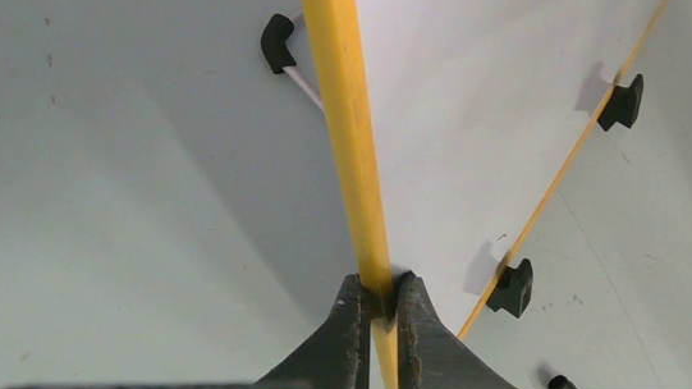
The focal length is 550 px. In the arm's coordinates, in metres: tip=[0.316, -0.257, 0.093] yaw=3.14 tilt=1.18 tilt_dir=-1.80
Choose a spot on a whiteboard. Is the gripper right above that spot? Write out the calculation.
Whiteboard: pixel (509, 0)
Going straight down, the gripper lands at: (288, 317)
Offset right in the picture ~ 0.017 m
Offset up in the picture ~ 0.073 m
Picture right, in the arm's axes = (cos(yaw), sin(yaw)) = (cos(3.14), sin(3.14)) = (-1.000, 0.002)
Picture up, in the arm's axes = (-sin(yaw), cos(yaw)) = (-0.002, -1.000)
Move = offset right * picture right + offset up * picture up = 0.017 * (-1.000, 0.002) + 0.073 * (-0.002, -1.000) = (-0.017, -0.073) m
New position = tip + move = (0.316, -0.257) + (-0.017, -0.073) = (0.299, -0.330) m
Length of the move = sqrt((-0.017)**2 + (-0.073)**2) = 0.075 m
Lined up (within 0.02 m)? 0.075 >= 0.02, so no
